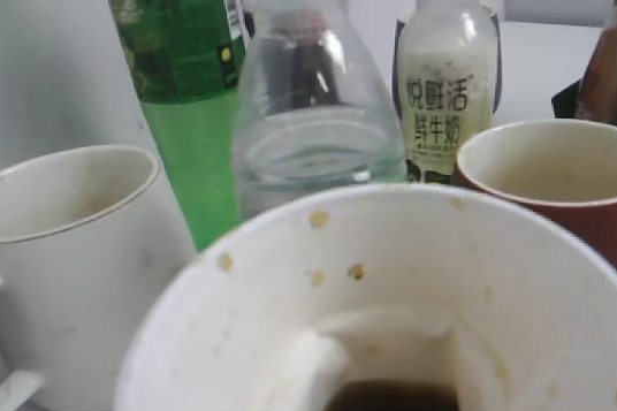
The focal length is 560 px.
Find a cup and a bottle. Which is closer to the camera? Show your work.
Cup: at (94, 238), depth ≈ 20.8 cm
Bottle: at (317, 121), depth ≈ 17.1 cm
Depths: 17.1 < 20.8
Closer to the camera: bottle
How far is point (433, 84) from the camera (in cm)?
29.4
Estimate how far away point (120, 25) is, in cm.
27.3
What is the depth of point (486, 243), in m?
0.10
